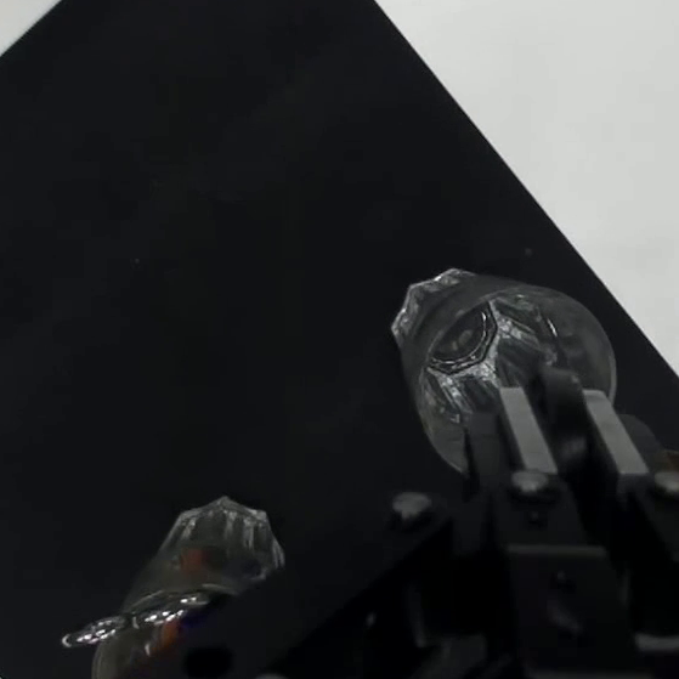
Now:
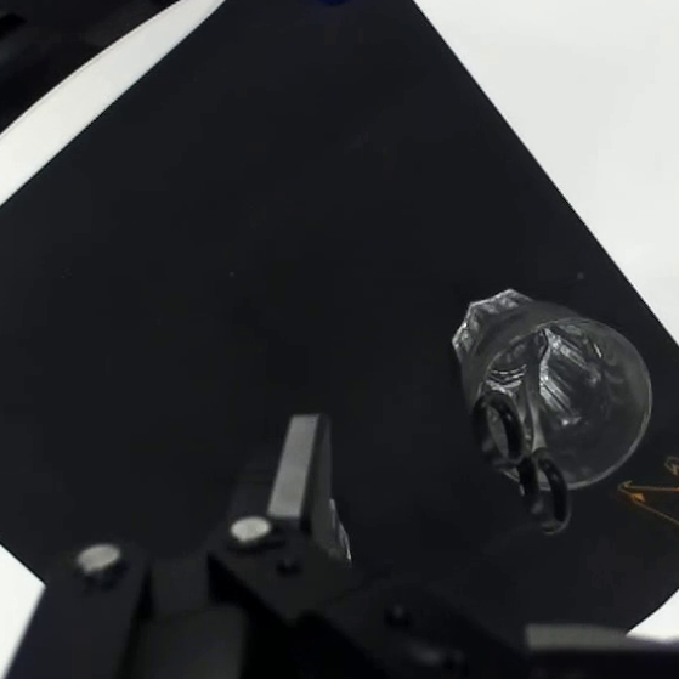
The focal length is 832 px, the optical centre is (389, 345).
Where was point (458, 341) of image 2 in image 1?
[397, 327]
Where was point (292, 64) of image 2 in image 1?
[197, 20]
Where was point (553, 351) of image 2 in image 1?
[503, 335]
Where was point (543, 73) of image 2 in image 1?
[478, 27]
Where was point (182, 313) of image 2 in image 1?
[83, 307]
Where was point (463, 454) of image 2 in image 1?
[408, 454]
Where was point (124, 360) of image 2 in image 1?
[17, 363]
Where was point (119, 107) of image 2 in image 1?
out of view
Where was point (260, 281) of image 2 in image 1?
[171, 267]
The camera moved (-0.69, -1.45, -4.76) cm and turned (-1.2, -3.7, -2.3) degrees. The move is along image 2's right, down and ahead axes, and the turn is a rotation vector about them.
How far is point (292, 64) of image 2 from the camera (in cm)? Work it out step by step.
Match in image 1: (197, 20)
Lens distortion: small
Corrected for the turn = (197, 20) rotated by (1.2, 3.7, 2.3) degrees = (265, -3)
Parallax in y = -3 - 64 = -67 px
Pixels from centre = -3 - 345 = -348 px
Depth = (focal length * move down - pixels from centre * move ahead) / parallax = (832 * (-1.45) - (-348) * (-4.76)) / (-67) = (-1206.4 - 1656.48) / (-67) = -2862.88 / (-67) = 42.7 cm
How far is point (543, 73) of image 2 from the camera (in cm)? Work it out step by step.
Match in image 1: (478, 27)
Lens distortion: small
Corrected for the turn = (478, 27) rotated by (1.2, 3.7, 2.3) degrees = (547, 9)
Parallax in y = 9 - 73 = -64 px
Pixels from centre = 9 - 345 = -336 px
Depth = (focal length * move down - pixels from centre * move ahead) / parallax = (832 * (-1.45) - (-336) * (-4.76)) / (-64) = (-1206.4 - 1599.36) / (-64) = -2805.76 / (-64) = 43.8 cm
